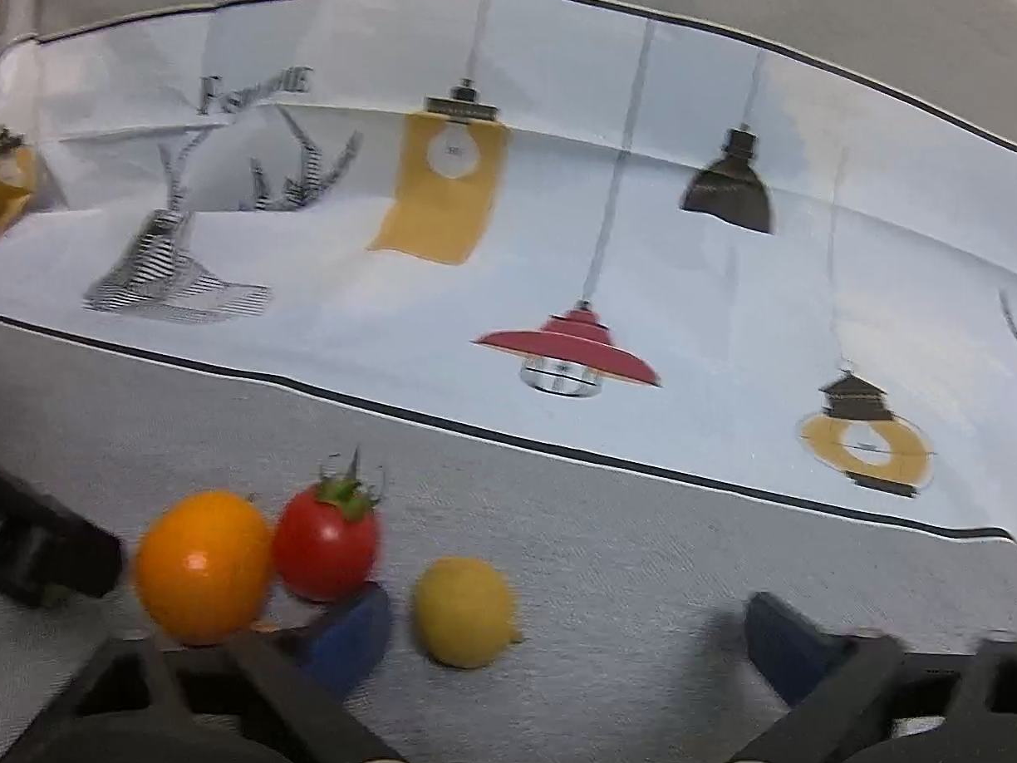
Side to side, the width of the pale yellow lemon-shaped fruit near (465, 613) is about one inch.
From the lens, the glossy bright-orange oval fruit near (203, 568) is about five inches away.
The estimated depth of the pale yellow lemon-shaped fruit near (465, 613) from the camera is five inches.
